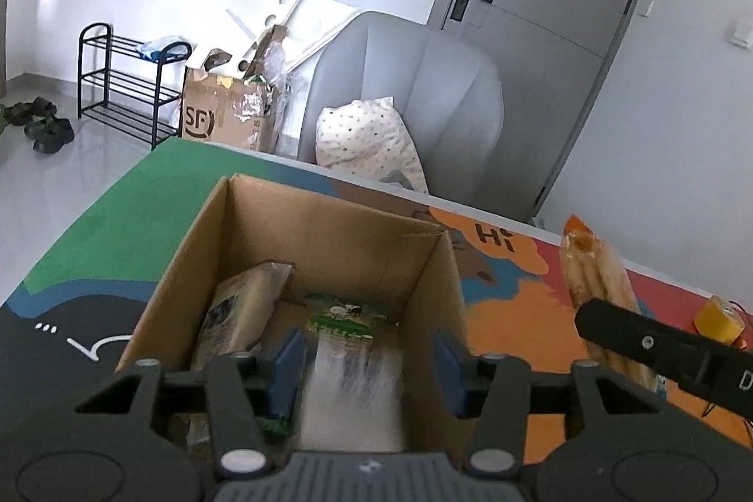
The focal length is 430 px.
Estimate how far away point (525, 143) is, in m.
1.941
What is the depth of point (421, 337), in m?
0.271
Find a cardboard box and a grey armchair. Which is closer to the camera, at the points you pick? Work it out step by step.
Cardboard box: at (351, 251), depth ≈ 29.6 cm
Grey armchair: at (444, 84), depth ≈ 100.5 cm
Comparison: 29.6 < 100.5
Answer: cardboard box
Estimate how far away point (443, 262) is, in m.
0.270
